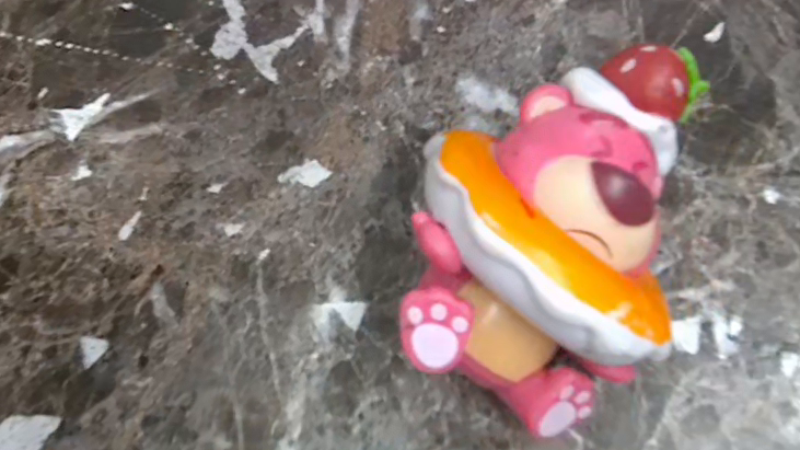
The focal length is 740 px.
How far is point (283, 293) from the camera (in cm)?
17.1
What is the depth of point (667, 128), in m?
0.139
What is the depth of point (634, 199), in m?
0.128
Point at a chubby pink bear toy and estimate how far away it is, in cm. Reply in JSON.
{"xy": [538, 303], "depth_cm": 12.0}
